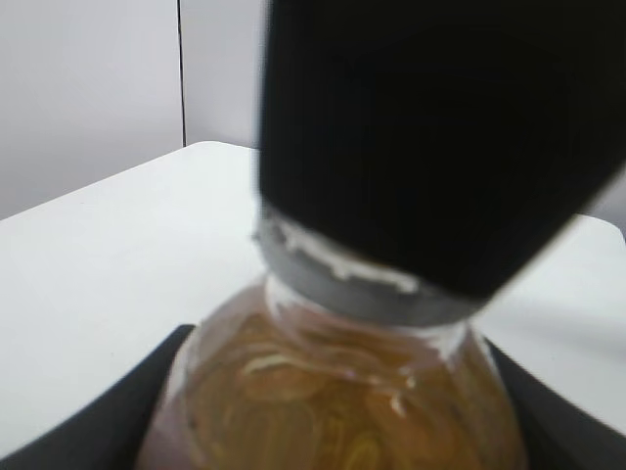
Comparing point (x=192, y=282) and point (x=238, y=237), the smaller distance from the camera belongs to point (x=192, y=282).
Comparing point (x=586, y=331) and point (x=212, y=99), the smaller distance from the camera belongs to point (x=586, y=331).
Comparing point (x=17, y=398) and point (x=16, y=125), the smaller distance from the camera belongs to point (x=17, y=398).
Going straight from point (x=212, y=99) to point (x=238, y=237) covers 15.0 in.
A string stretched from point (x=17, y=398) to point (x=16, y=125) would measure 16.1 in.
